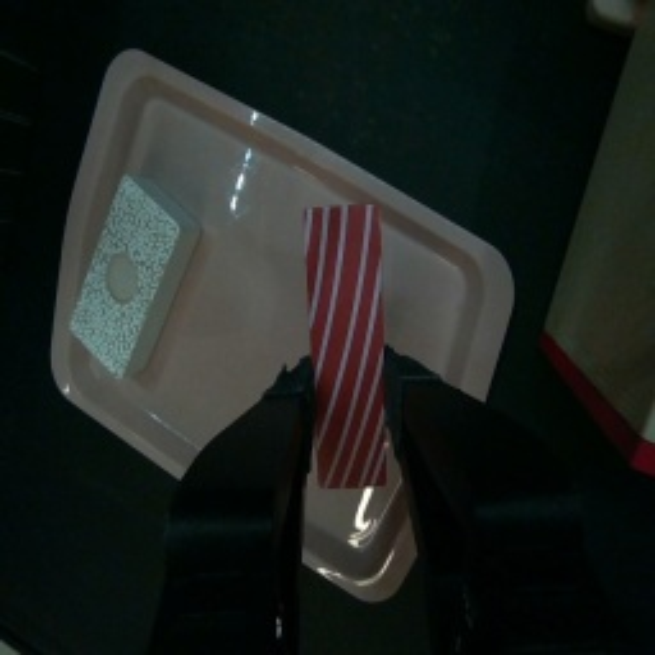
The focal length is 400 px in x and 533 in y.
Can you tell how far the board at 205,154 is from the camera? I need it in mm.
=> 206 mm
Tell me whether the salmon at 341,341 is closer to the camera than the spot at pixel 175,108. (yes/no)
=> yes
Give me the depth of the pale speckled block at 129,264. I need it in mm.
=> 196 mm
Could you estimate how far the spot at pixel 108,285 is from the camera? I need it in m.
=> 0.199 m
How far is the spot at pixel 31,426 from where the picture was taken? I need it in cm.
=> 24.6 cm
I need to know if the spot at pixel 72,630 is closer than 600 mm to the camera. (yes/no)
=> yes
